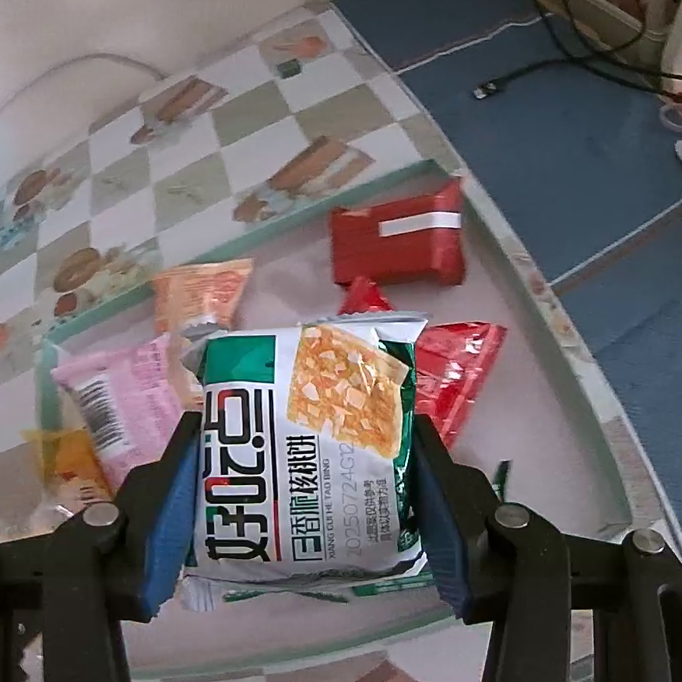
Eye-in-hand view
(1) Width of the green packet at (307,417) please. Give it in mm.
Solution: about 45 mm
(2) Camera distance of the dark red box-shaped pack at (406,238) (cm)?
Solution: about 23.8 cm
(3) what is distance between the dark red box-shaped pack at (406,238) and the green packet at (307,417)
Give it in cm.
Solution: about 15.8 cm
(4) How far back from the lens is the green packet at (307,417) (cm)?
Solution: about 9.9 cm
